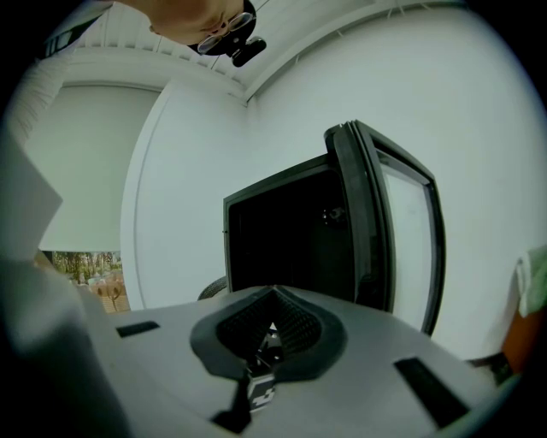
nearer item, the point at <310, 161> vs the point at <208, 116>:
the point at <310, 161>
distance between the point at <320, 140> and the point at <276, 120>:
58.5 centimeters
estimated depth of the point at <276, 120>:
106.7 centimeters
